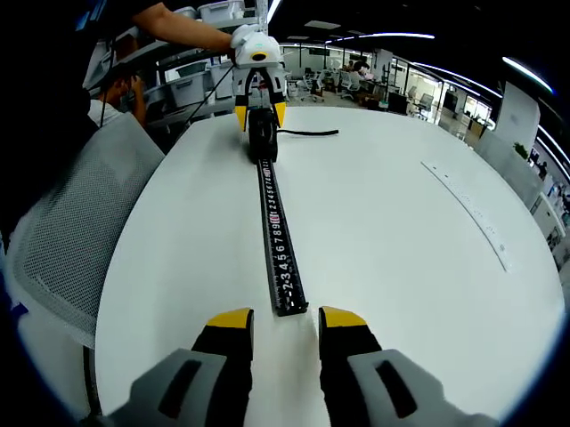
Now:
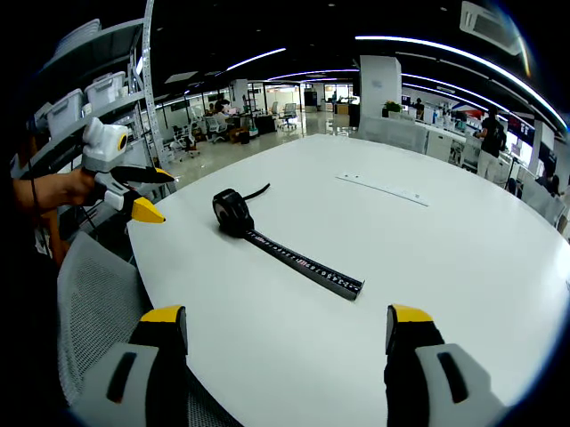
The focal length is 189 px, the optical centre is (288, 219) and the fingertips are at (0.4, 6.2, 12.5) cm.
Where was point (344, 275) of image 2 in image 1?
[297, 272]
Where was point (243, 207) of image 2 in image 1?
[270, 130]
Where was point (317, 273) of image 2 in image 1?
[273, 243]
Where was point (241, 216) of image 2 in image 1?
[266, 138]
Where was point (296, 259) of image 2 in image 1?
[273, 211]
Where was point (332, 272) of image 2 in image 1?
[290, 256]
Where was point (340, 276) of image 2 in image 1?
[293, 269]
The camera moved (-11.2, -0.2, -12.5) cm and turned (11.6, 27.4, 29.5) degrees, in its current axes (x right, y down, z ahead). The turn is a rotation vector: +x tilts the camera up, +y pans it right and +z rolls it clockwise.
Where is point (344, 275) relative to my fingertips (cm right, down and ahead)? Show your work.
In image 1: (297, 272)
Lens distortion: small
With the camera's turn undone = (297, 272) rotated by (-11.6, -27.4, -29.5) degrees = (244, 332)
Parallax in x = 244 - 344 = -100 px
Pixels from centre = 244 - 288 = -44 px
Depth = (focal length · move right - pixels from centre · move ahead) / parallax = (189 · (-11.2) - (-44) · (-12.5)) / (-100) = (-2116.8 - 550) / (-100) = -2666.8 / (-100) = 26.7 cm
Right of the camera ≈ 8.4 cm
Down from the camera ≈ 8.4 cm
From the fingertips = (right, down, depth) - fingertips = (8.4, 8.4, 26.7) - (0.4, 6.2, 12.5) = (8.0, 2.2, 14.2) cm
Is that point where the fingertips would close? no
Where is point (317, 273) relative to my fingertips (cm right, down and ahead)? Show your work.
In image 1: (273, 243)
Lens distortion: small
With the camera's turn undone = (273, 243) rotated by (-11.6, -27.4, -29.5) degrees = (200, 321)
Parallax in x = 200 - 317 = -117 px
Pixels from centre = 200 - 288 = -88 px
Depth = (focal length · move right - pixels from centre · move ahead) / parallax = (189 · (-11.2) - (-88) · (-12.5)) / (-117) = (-2116.8 - 1100) / (-117) = -3216.8 / (-117) = 27.5 cm
Right of the camera ≈ 4.4 cm
Down from the camera ≈ 8.2 cm
From the fingertips = (right, down, depth) - fingertips = (4.4, 8.2, 27.5) - (0.4, 6.2, 12.5) = (4.0, 2.0, 15.0) cm
Is that point where the fingertips would close? no
